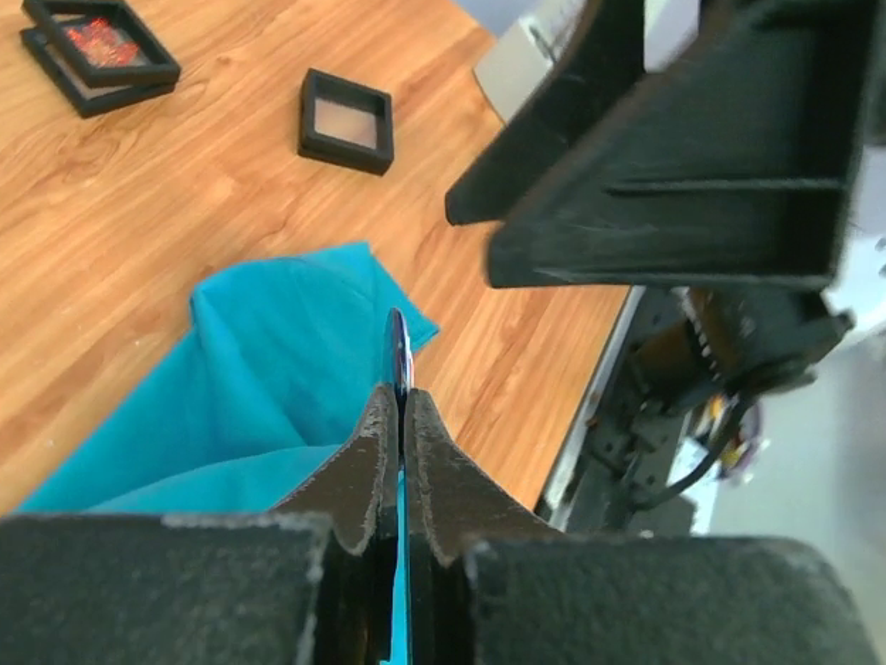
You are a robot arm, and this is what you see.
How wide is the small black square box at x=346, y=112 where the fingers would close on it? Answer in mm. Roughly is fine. 73 mm
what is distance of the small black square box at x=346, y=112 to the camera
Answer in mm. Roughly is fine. 484 mm
